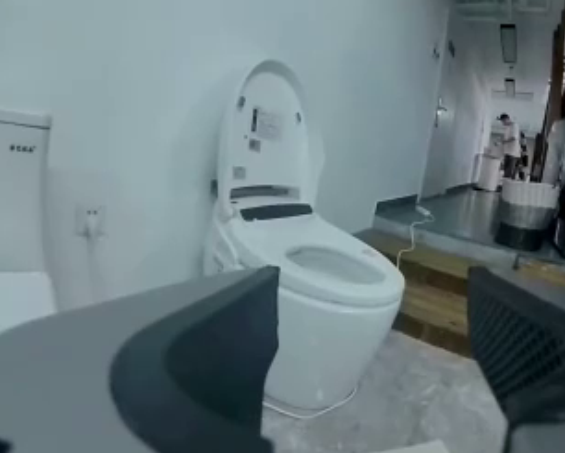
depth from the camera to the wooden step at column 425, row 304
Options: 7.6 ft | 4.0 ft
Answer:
4.0 ft
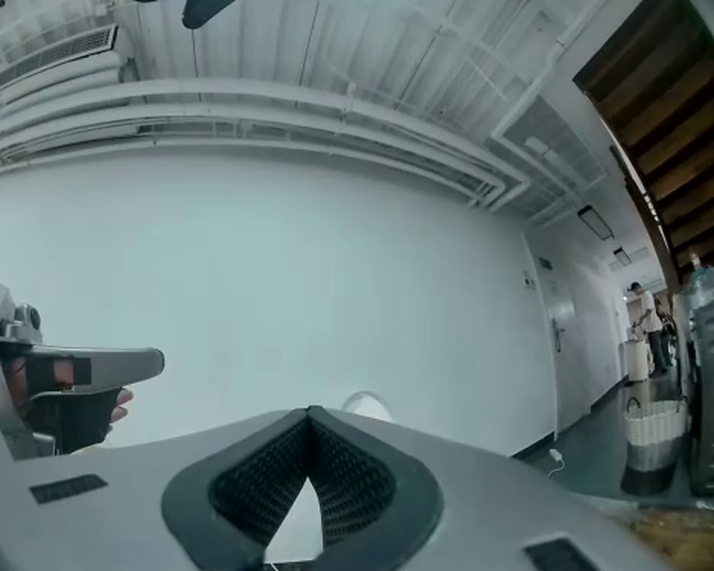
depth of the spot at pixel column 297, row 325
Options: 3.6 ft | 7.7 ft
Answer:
3.6 ft
